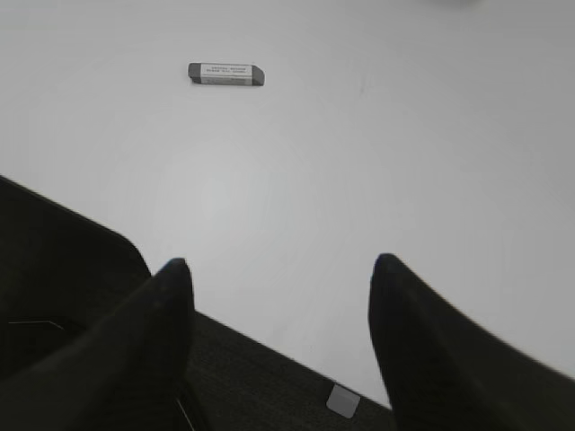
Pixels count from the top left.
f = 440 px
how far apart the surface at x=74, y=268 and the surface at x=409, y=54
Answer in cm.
89.2cm
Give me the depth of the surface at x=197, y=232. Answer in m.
0.329m
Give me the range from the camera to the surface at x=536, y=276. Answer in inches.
13.2in
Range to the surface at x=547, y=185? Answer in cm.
36.7cm
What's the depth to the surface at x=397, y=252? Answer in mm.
334mm
